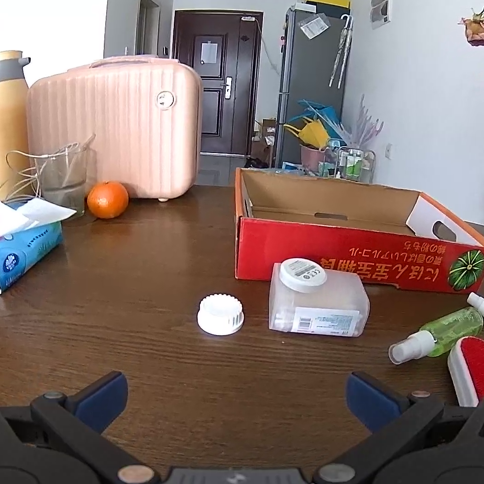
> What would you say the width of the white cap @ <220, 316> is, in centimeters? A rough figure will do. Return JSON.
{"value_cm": 4}
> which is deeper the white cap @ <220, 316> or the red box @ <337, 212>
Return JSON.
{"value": "red box"}
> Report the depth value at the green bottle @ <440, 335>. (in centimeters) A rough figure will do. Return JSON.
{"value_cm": 26}
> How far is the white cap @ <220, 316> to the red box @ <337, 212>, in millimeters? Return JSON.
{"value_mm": 359}
